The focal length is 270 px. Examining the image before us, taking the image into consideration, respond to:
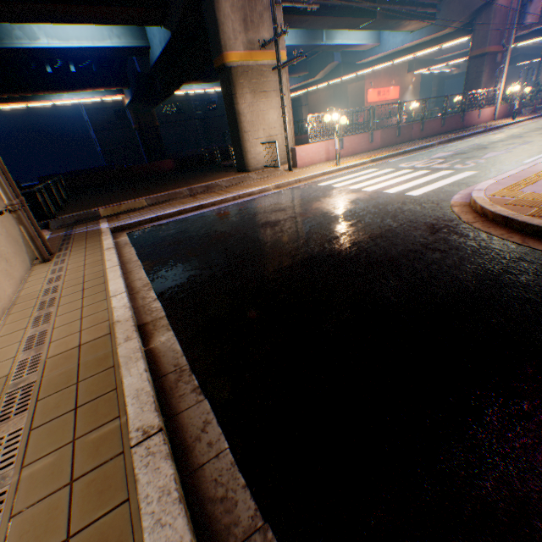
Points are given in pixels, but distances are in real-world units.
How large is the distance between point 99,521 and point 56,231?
32.5 ft

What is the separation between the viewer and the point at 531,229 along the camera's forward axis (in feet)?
14.2

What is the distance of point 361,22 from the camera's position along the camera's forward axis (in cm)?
1950

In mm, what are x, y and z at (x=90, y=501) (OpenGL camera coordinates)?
(-1139, -1454, -1707)

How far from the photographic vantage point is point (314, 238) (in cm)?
566

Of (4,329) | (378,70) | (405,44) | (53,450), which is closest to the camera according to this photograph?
(53,450)

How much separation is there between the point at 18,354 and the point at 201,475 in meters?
2.83

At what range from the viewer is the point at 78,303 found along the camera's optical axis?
4.13 meters

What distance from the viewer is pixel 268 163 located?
1420cm

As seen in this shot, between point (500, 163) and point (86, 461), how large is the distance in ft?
41.6

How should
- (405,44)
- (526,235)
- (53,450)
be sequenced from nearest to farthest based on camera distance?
(53,450) → (526,235) → (405,44)

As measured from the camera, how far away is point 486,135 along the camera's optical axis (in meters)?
16.5

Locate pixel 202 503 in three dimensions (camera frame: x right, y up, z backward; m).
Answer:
(-0.45, -1.52, -1.78)

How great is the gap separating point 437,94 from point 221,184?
255ft

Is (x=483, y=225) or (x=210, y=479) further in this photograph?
(x=483, y=225)

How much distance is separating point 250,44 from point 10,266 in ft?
41.5

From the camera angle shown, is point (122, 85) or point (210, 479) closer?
point (210, 479)

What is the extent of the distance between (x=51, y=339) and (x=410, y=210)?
23.2 ft

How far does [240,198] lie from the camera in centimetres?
1018

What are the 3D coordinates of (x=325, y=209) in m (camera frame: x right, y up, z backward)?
(1.49, 1.68, -7.41)

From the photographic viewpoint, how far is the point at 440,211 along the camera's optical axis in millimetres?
5996

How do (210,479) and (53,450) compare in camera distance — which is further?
(53,450)

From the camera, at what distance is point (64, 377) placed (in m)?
2.74
